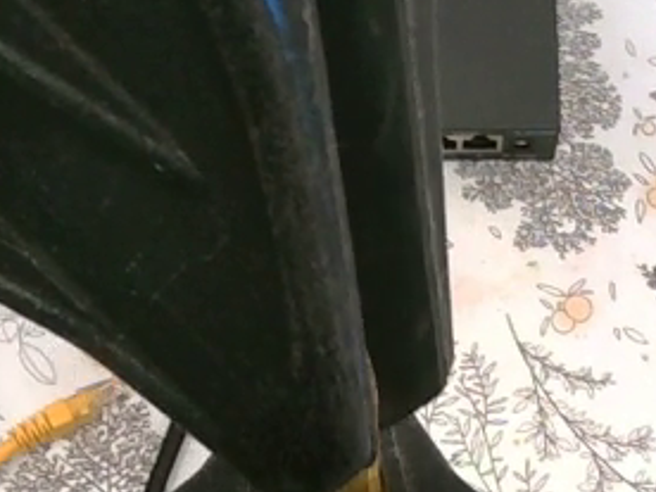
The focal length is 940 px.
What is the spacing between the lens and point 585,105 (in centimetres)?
36.0

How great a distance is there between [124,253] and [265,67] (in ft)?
0.08

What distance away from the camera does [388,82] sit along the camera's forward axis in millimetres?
88

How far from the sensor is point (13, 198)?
3.50 inches

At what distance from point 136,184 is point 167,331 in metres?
0.01

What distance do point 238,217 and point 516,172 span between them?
28.6cm

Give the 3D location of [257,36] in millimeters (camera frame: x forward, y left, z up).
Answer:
(71, 5, 16)

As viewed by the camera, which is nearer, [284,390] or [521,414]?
[284,390]

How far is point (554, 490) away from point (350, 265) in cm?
24.8

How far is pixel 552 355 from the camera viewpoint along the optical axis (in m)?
0.33

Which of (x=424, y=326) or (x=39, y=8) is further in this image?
(x=424, y=326)

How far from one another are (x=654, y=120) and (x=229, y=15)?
1.032ft

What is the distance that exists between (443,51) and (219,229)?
281 mm

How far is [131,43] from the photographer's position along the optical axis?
0.250 ft

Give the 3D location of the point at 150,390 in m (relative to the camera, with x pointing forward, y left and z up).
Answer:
(0.092, 0.017, -0.014)

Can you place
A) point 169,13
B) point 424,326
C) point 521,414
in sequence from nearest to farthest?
1. point 169,13
2. point 424,326
3. point 521,414

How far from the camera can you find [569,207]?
13.60 inches

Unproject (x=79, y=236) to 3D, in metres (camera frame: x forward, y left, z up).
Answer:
(0.088, 0.023, 0.001)

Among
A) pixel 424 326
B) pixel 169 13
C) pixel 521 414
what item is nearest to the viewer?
pixel 169 13

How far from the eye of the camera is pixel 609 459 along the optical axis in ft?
1.02

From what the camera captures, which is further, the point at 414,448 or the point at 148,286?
the point at 414,448

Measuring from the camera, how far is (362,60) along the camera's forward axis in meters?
0.09

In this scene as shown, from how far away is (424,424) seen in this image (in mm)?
322
